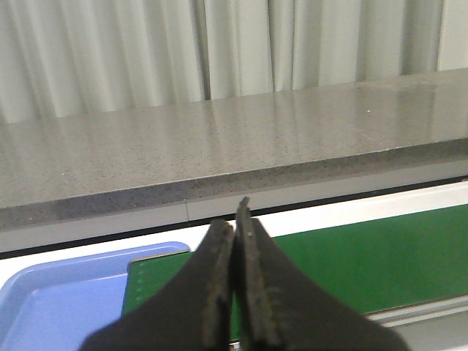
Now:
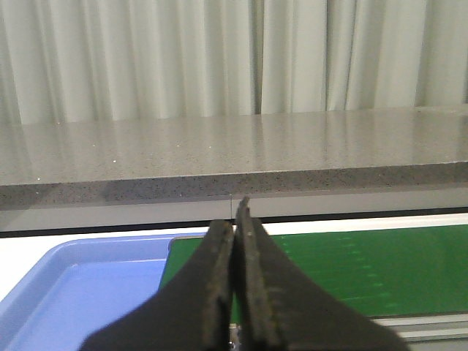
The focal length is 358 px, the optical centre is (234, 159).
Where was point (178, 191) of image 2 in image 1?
[132, 202]
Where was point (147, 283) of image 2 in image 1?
[109, 302]
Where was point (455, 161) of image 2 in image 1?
[388, 149]
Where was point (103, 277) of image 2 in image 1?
[65, 301]
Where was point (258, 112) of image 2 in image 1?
[208, 98]
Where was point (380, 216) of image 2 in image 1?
[325, 203]
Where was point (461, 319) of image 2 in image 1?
[386, 318]
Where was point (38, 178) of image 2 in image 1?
out of view
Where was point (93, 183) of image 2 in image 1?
[43, 204]
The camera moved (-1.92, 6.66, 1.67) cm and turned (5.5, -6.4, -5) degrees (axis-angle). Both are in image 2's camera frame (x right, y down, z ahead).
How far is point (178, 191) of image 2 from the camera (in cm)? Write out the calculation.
Match in image 1: (132, 202)
Lens distortion: small
Without the rotation = (132, 202) rotated by (-5.5, 6.4, 5) degrees = (168, 228)
Shift in y = 228 - 191 = 37 px
Pixels from centre = 228 - 159 = 69 px
Depth = (focal length × move down - pixels from centre × move ahead) / shift = (358 × 6.66 - 69 × 1.67) / 37 = (2384.28 - 115.23) / 37 = 2269.05 / 37 = 61.3 cm
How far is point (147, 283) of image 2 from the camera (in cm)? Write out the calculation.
Match in image 1: (109, 302)
Lens distortion: small
Without the rotation = (109, 302) rotated by (-5.5, 6.4, 5) degrees = (135, 328)
Shift in y = 328 - 283 = 45 px
Pixels from centre = 328 - 159 = 169 px
Depth = (focal length × move down - pixels from centre × move ahead) / shift = (358 × 6.66 - 169 × 1.67) / 45 = (2384.28 - 282.23) / 45 = 2102.05 / 45 = 46.7 cm
